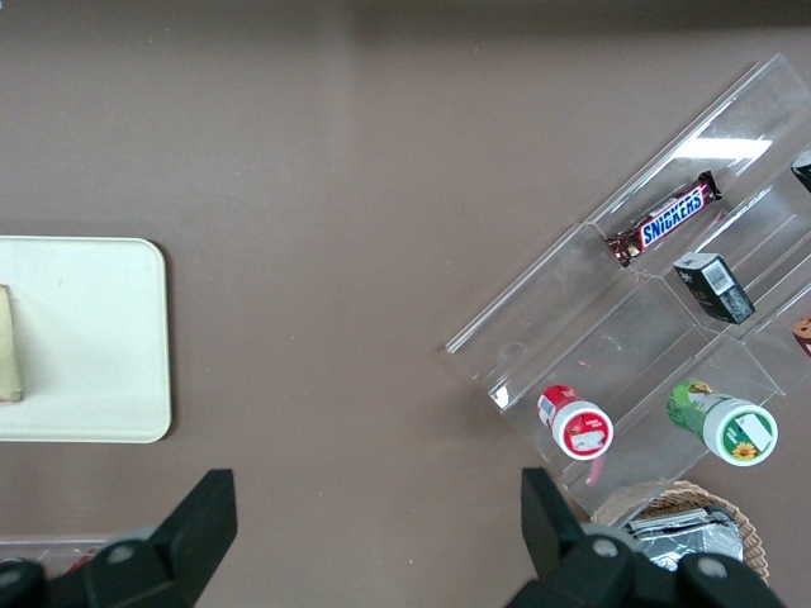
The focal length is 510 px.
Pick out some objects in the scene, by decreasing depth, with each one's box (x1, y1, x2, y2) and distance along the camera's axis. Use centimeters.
1. chocolate bar: [606, 171, 721, 266], 55.9 cm
2. small black box: [674, 253, 755, 324], 48.3 cm
3. red white container: [537, 385, 613, 460], 45.2 cm

